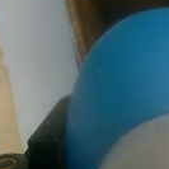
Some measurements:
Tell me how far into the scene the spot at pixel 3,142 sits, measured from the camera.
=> Maybe 15.9 in.
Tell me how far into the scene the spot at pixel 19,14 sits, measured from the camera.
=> Maybe 14.0 in.
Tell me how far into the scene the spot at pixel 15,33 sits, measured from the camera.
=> Maybe 14.2 in.
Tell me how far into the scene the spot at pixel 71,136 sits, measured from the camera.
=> Maybe 3.7 in.
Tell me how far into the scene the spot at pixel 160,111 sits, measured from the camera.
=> Maybe 2.9 in.
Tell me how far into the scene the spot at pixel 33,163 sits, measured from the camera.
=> Maybe 3.7 in.
